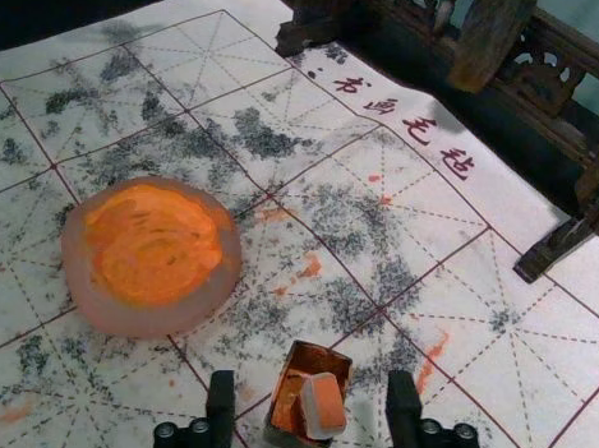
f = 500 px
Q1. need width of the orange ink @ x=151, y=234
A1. 6.8 cm, roughly.

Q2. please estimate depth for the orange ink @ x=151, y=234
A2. Its depth is about 27.7 cm.

